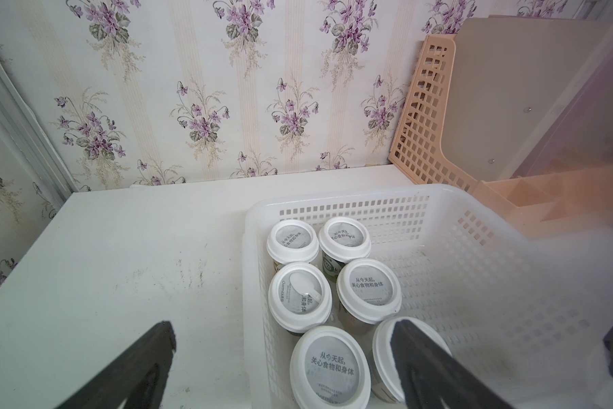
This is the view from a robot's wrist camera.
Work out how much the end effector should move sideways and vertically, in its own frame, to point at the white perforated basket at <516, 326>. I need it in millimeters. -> 289 mm to the right and 169 mm down.
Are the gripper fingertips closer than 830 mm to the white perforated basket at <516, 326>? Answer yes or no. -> Yes.
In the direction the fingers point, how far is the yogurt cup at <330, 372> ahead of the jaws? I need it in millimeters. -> Around 55 mm.
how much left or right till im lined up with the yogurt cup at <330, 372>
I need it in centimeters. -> 4.1 cm to the right.
